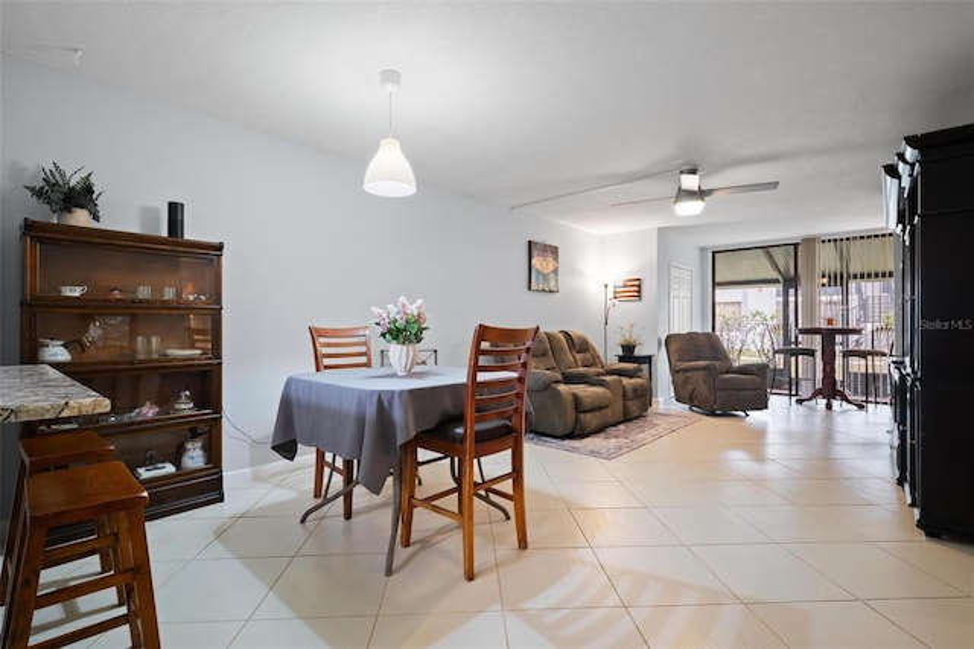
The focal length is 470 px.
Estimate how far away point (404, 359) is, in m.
2.457
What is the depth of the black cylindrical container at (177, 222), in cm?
271.5
